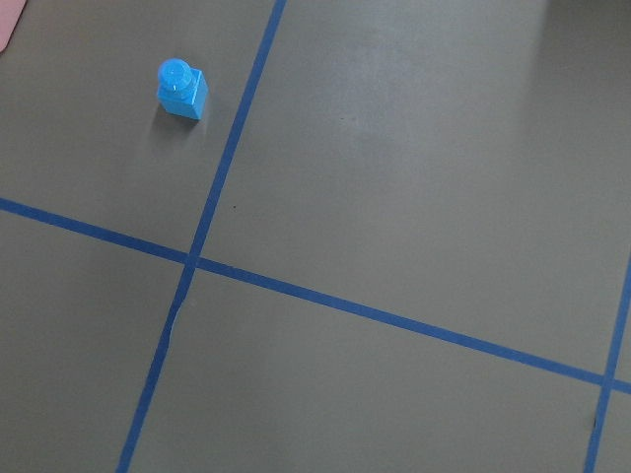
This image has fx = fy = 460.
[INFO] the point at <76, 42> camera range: 41 cm
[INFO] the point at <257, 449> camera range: 39 cm
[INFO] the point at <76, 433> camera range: 38 cm
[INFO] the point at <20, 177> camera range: 40 cm
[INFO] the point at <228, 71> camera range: 42 cm
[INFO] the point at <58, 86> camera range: 41 cm
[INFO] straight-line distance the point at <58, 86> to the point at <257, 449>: 37 cm
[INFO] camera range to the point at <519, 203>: 43 cm
